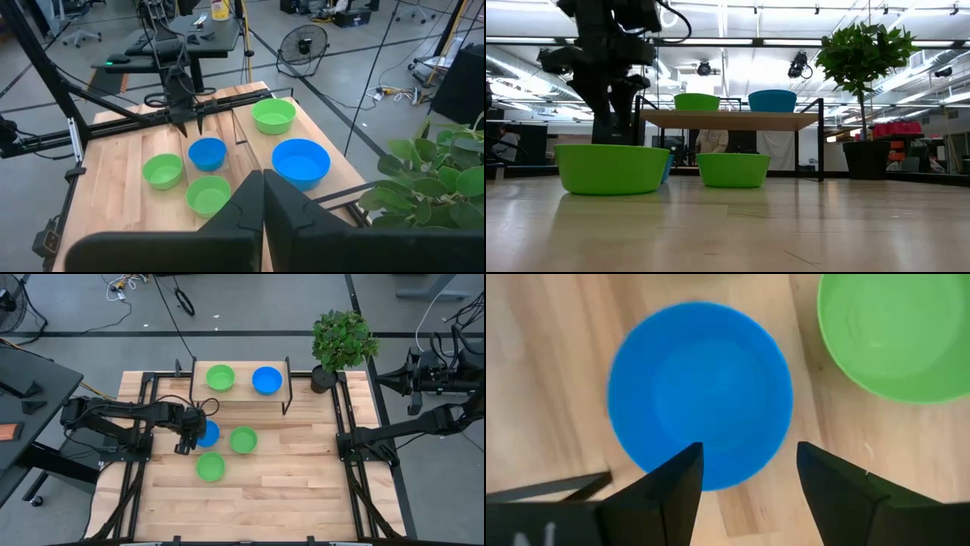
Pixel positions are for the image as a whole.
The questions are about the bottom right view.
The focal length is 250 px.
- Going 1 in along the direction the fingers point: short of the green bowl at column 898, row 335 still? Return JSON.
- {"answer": true}
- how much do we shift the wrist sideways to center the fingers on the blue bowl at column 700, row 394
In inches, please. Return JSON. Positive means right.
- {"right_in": -1.4}
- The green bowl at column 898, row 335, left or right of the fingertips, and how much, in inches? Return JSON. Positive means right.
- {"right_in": 4.4}
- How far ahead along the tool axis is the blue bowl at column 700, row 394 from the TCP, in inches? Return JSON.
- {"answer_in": 3.7}
